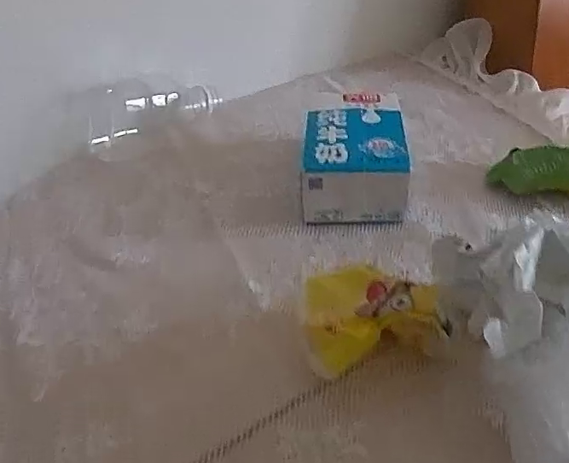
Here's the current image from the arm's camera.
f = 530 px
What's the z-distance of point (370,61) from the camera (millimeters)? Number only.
519

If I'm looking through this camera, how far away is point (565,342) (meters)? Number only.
0.189

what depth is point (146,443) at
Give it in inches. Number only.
8.8

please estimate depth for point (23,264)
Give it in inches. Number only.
13.0

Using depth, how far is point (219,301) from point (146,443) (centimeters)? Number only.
8.8

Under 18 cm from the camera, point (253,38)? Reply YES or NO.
NO.

